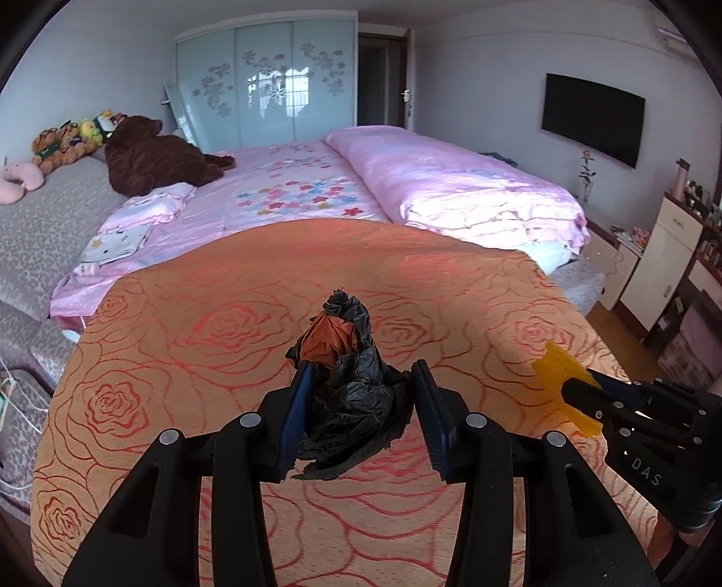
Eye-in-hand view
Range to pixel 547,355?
The range from the camera to pixel 547,355 is 16.2 cm.

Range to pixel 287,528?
The range from the camera to pixel 287,528 is 11.4 cm.

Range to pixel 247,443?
The range from the camera to pixel 247,443 is 6.5 cm.

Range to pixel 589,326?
The range from the camera to pixel 589,326 is 24.6 cm.

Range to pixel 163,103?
The range from the camera to pixel 163,103 is 176.1 cm.

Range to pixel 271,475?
The range from the camera to pixel 271,475 is 6.1 cm.

